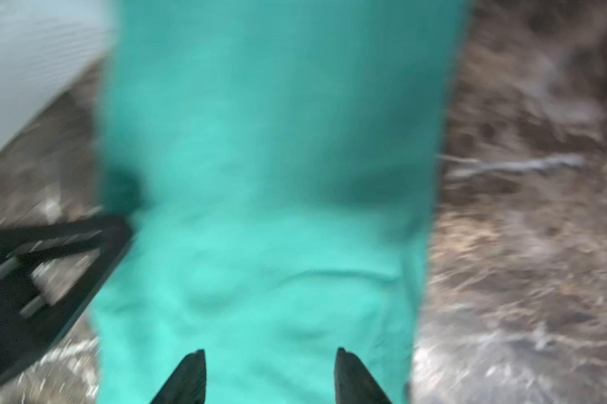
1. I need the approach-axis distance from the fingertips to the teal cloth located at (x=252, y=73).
The teal cloth located at (x=252, y=73) is 9.5 centimeters ahead.
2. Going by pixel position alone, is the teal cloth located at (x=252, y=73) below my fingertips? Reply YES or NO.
NO.
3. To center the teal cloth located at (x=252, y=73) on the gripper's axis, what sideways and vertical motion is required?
To center the teal cloth located at (x=252, y=73) on the tool axis, the gripper moves 0.9 centimeters to the left and 7.9 centimeters up.
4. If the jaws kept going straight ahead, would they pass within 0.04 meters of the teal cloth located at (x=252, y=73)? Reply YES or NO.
NO
